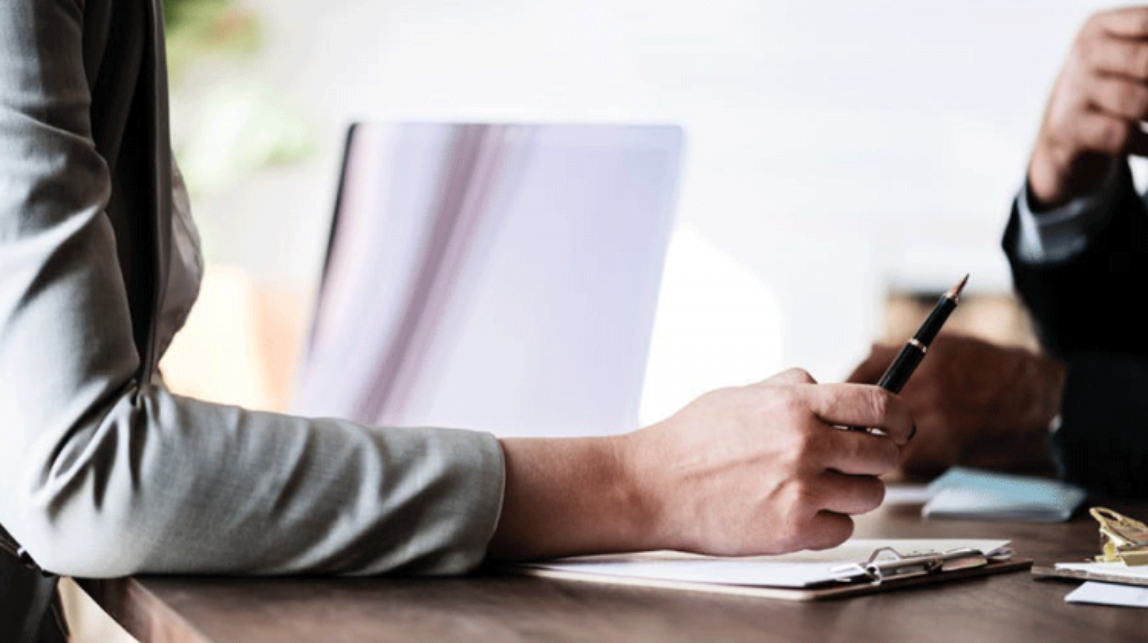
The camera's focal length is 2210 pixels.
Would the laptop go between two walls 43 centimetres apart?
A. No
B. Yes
B.
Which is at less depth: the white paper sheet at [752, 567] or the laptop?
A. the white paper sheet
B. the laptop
A.
